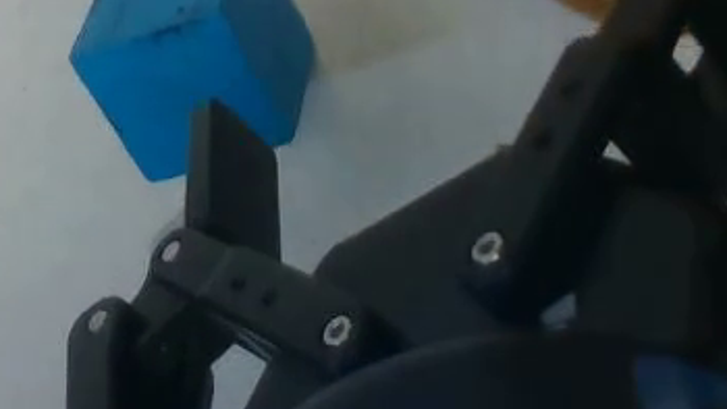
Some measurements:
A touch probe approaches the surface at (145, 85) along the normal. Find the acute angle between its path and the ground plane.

89 degrees

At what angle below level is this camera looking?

48 degrees

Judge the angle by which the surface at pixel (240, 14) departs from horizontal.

89 degrees

